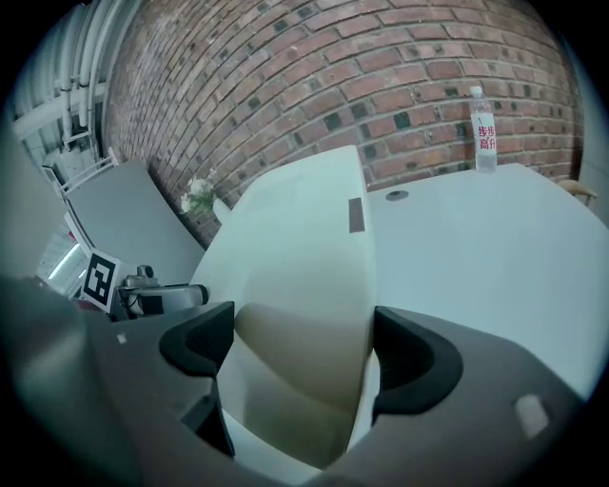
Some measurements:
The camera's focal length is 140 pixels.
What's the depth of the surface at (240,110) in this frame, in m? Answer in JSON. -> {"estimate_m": 0.352}
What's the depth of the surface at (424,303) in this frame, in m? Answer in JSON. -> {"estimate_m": 0.134}
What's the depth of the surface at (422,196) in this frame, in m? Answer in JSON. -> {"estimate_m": 0.277}
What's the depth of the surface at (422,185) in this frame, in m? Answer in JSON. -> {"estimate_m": 0.306}
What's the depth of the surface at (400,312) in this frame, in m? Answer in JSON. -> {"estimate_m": 0.066}
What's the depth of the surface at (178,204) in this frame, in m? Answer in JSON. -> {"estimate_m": 0.760}
